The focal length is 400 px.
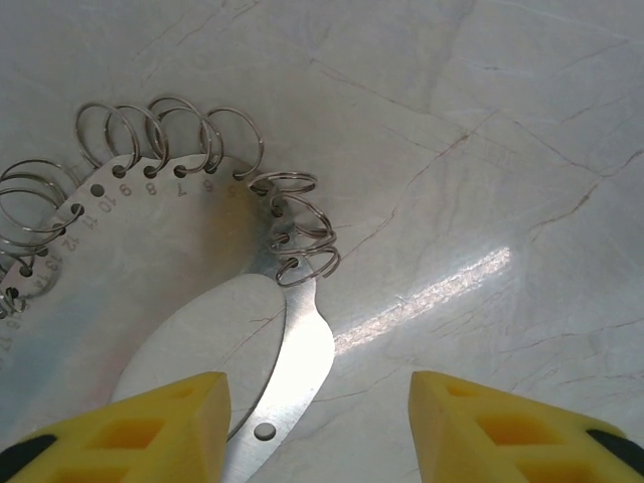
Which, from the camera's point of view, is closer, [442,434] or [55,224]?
[442,434]

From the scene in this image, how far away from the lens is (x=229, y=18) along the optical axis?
0.121m

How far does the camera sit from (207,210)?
0.445 feet

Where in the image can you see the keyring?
(162, 230)

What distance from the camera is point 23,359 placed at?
0.146 meters

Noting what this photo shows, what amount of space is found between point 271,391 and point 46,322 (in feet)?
0.286

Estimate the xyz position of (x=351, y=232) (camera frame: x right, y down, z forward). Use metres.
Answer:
(0.013, -0.004, 0.143)

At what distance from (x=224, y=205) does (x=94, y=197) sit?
0.043 metres

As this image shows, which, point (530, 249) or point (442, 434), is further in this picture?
point (530, 249)

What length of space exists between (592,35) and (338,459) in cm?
18.7

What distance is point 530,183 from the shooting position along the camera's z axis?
143mm

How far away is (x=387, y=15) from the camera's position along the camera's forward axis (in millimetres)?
124

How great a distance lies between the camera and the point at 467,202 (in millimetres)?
143

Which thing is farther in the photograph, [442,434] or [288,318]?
[288,318]

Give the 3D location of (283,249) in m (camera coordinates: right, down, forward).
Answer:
(-0.012, 0.002, 0.142)

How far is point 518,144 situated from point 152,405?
0.451 ft

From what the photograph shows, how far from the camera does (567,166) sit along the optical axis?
0.142m

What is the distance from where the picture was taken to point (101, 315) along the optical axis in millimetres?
143
